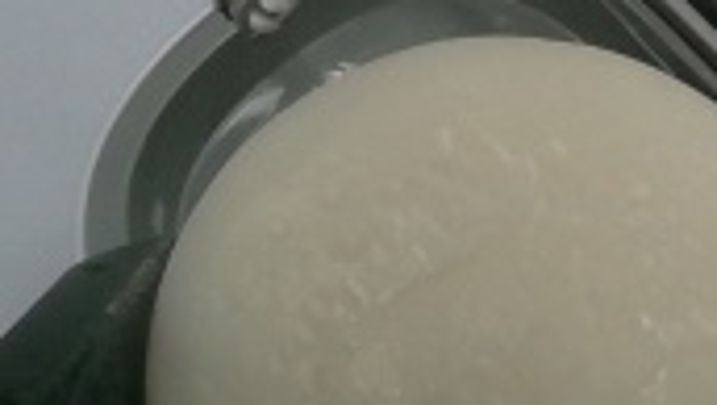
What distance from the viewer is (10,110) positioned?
18.8 cm

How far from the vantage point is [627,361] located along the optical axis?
0.07 m

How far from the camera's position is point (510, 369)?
0.07 metres

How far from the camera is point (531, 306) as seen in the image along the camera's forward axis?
71 millimetres

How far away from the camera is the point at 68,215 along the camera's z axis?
0.18 m

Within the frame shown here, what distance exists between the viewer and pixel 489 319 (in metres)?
0.07

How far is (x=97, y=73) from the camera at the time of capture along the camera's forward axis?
18.5 cm

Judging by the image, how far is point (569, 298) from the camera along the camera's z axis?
0.07 meters
